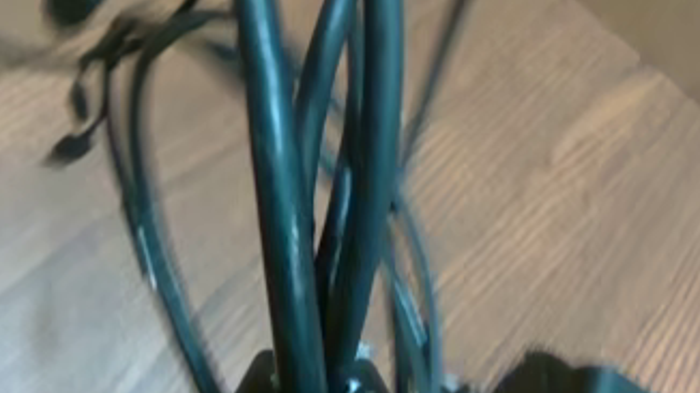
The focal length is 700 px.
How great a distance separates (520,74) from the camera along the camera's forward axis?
780mm

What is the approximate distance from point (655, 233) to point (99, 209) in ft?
1.79

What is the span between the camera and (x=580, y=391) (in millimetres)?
276

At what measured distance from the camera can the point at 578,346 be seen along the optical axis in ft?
2.07

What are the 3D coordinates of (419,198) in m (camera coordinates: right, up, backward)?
(0.063, -0.001, -0.647)

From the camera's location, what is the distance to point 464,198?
0.67 metres

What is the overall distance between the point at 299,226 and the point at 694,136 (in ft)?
2.81

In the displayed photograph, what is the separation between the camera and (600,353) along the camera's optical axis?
63.4 centimetres

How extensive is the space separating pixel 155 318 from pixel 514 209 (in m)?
0.35

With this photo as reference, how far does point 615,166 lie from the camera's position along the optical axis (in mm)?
759

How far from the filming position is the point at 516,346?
23.93 inches

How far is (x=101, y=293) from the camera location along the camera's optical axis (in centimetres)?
50.6

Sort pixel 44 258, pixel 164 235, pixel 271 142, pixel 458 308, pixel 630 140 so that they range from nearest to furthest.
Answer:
pixel 271 142 < pixel 44 258 < pixel 164 235 < pixel 458 308 < pixel 630 140

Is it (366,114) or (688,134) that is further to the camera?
(688,134)

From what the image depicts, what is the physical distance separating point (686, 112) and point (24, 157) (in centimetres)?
73.5

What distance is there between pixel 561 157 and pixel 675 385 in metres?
0.24

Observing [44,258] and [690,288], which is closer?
[44,258]

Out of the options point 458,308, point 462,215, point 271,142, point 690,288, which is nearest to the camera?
point 271,142

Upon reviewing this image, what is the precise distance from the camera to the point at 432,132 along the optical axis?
692mm

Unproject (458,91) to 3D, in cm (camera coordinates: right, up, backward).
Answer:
(11.3, 11.1, -73.2)

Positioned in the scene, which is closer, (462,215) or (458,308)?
(458,308)

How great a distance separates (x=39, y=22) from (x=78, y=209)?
159 millimetres

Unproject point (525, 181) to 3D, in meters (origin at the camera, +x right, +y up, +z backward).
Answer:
(0.174, 0.016, -0.703)
